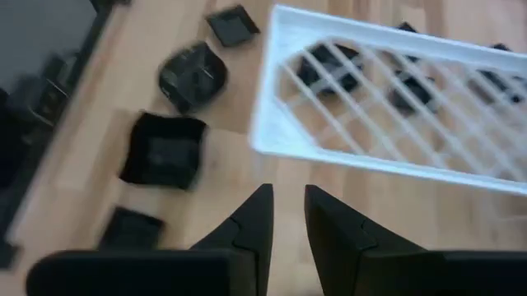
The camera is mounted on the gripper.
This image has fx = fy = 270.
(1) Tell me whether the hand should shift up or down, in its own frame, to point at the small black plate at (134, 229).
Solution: The gripper should go down.
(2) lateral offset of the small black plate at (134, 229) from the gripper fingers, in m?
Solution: About 0.160 m left.
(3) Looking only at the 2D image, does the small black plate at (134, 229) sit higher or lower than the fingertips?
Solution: In the 2D image, the small black plate at (134, 229) appears lower than the fingertips.
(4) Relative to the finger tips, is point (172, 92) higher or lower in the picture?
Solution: In the picture, point (172, 92) appears higher than the finger tips.
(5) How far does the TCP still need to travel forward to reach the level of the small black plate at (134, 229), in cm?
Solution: 15.6 cm from the fingertips.
